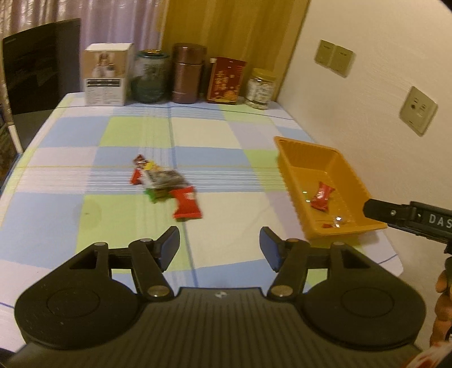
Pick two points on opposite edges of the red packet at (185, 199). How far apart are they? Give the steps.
Physical size ≈ 5.6 cm
Edge pixels: (183, 187), (188, 218)
Apparent size = √((188 - 183)² + (218 - 187)²) = 31 px
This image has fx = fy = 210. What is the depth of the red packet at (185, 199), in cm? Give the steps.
Distance from the camera = focal length × physical size / apparent size = 210 × 5.6 / 31 = 37.9 cm
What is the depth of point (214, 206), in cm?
38.4
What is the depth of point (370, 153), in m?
0.462
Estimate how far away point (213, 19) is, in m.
0.576
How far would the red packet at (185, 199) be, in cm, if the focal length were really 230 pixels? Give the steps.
Distance from the camera = focal length × physical size / apparent size = 230 × 5.6 / 31 = 41.5 cm
